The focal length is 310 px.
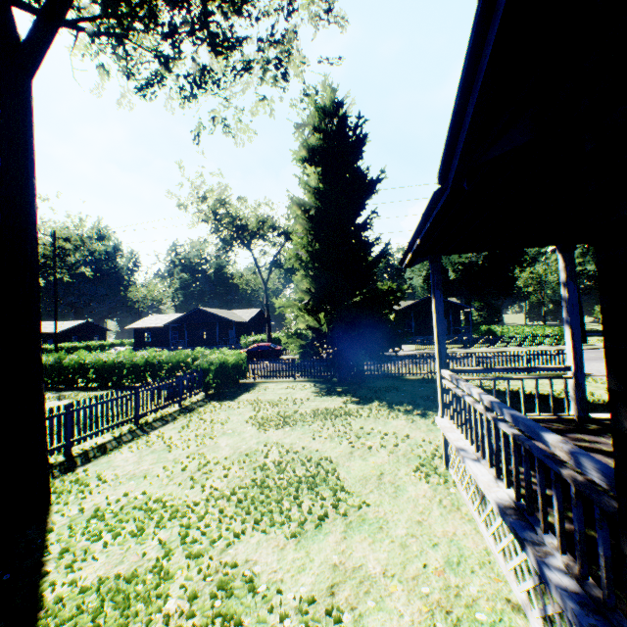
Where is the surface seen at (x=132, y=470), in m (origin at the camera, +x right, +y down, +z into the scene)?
(-4.14, 3.60, 7.17)

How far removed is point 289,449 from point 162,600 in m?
4.52

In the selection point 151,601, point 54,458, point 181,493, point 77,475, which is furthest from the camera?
point 54,458

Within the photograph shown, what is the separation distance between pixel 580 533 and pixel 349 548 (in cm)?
298

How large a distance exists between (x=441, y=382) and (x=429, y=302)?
3931 centimetres

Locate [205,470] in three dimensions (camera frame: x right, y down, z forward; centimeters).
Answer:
(-242, 351, 700)

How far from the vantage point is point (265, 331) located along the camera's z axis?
57594mm

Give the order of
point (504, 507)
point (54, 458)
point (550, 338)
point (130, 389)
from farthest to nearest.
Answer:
point (550, 338) > point (130, 389) > point (54, 458) > point (504, 507)

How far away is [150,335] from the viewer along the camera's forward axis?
172 feet

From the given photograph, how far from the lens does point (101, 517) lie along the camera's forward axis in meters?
5.32

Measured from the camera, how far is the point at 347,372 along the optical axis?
1709 cm

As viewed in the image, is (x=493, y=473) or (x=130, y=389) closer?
(x=493, y=473)

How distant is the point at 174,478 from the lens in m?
6.69

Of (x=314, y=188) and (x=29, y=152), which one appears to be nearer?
(x=29, y=152)

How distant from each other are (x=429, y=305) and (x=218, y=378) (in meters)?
35.1

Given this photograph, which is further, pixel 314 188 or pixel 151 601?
pixel 314 188

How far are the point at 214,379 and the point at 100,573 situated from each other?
11.2 metres

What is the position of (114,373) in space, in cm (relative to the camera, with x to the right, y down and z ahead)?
(-1214, 367, 1909)

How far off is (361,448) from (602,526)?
20.1 ft

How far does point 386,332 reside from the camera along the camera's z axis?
15.0 metres

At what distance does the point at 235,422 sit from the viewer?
34.6ft

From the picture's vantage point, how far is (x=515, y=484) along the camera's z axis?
3.36 meters

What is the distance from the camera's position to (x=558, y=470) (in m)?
2.51
